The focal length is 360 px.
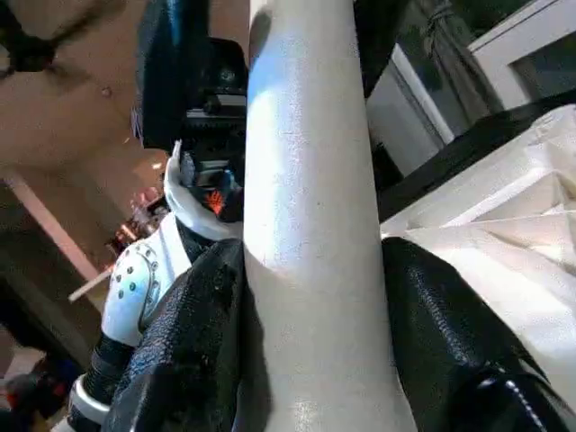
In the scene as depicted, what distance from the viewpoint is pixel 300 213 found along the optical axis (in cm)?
8.6

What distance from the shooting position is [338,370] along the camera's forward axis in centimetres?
7.6

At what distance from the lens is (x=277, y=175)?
0.092 m

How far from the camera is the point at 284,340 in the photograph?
0.079m

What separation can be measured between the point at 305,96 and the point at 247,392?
7.7 centimetres

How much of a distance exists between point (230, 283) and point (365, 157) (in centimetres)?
5.1

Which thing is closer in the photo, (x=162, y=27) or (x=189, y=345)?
(x=189, y=345)

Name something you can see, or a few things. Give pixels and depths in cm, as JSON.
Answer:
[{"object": "tube", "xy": [311, 226], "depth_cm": 8.5}]

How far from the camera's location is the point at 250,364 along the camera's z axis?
82mm

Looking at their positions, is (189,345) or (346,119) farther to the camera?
(346,119)

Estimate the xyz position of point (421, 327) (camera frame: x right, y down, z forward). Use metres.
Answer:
(0.028, 0.023, 0.073)

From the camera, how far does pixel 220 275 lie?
8.1cm

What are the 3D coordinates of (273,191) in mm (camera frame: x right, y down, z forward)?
(-4, -7, 91)

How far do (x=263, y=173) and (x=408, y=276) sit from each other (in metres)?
0.045

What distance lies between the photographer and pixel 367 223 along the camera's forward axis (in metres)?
0.092

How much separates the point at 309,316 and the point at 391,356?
0.023m

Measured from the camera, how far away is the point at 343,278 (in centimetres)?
8.4

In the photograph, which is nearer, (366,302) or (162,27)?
(366,302)
